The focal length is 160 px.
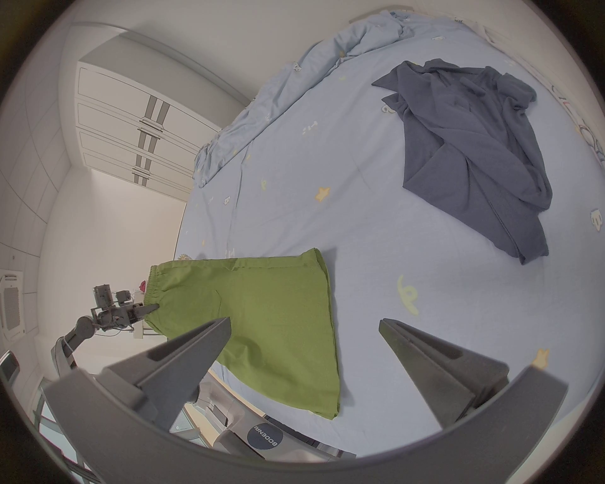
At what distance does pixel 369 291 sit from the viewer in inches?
8.27

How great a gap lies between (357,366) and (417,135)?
1.200ft

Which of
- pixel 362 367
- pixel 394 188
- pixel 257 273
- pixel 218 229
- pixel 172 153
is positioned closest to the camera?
pixel 362 367

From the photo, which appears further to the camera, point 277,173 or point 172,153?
point 172,153

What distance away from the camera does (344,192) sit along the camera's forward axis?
0.903 feet

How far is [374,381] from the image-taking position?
16.7cm

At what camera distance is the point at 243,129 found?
640mm

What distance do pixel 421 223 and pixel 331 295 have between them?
166 mm

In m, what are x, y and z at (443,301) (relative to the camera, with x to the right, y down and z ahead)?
(0.168, 0.070, 0.149)

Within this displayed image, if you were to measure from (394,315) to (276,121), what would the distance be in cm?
69.4

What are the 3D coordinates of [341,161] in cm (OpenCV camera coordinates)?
(7.8, -15.8, 29.5)

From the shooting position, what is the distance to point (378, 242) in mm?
220

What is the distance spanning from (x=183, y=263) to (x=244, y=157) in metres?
0.486

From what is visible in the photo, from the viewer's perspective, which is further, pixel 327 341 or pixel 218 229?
pixel 218 229

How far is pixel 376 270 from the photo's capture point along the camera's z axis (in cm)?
21.2

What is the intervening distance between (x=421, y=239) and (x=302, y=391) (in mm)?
297

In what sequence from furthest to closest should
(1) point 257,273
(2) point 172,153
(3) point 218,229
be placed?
(2) point 172,153
(3) point 218,229
(1) point 257,273

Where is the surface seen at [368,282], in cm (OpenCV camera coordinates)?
(9.3, 5.7, 21.5)

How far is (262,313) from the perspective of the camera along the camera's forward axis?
12.43 inches

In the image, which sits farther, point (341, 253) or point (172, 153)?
point (172, 153)

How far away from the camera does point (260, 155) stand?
1.709ft

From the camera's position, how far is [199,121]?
37.91 inches

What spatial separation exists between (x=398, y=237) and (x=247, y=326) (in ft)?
1.127
